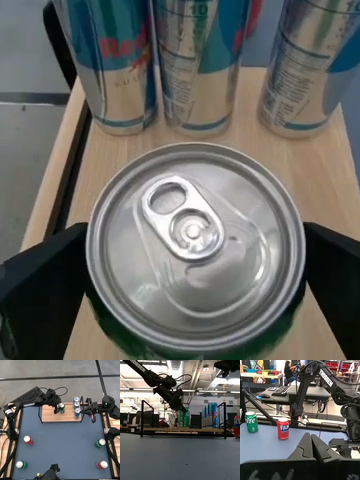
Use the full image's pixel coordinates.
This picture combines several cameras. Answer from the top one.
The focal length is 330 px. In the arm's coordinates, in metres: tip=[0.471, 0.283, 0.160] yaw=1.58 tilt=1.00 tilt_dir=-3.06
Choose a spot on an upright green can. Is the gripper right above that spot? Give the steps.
Upright green can: at (195, 245)
Spot straight below the gripper: (196, 239)
Offset right in the image ≈ 0.000 m
Offset up in the image ≈ -0.012 m
Image right, in the arm's axes = (cos(yaw), sin(yaw)) = (cos(1.58), sin(1.58)) = (-0.009, 1.000)
Image up, in the arm's axes = (-sin(yaw), cos(yaw)) = (-1.000, -0.009)
Move = offset right × image right + offset up × image up = 0.000 × (-0.009, 1.000) + (-0.012) × (-1.000, -0.009) = (0.012, 0.000) m
New position = tip + move = (0.471, 0.283) + (0.012, 0.000) = (0.483, 0.283) m
Distance to move = √(0.012² + 0.000²) = 0.012 m
Lined up (within 0.02 m)? 0.012 < 0.02, so yes
